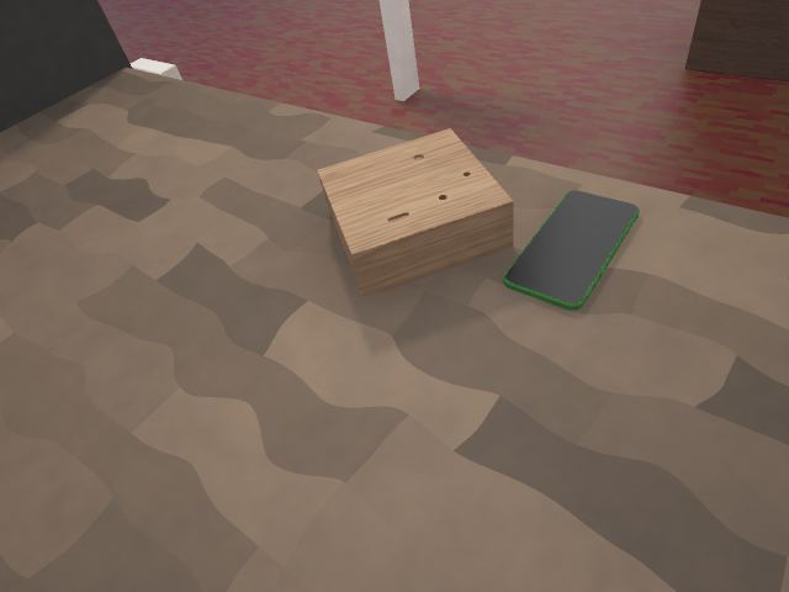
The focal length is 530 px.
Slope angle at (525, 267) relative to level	0 deg
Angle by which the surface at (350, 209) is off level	0 deg
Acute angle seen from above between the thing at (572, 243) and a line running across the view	54 deg
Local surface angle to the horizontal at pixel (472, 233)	90 deg
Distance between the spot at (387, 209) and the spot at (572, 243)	178 mm
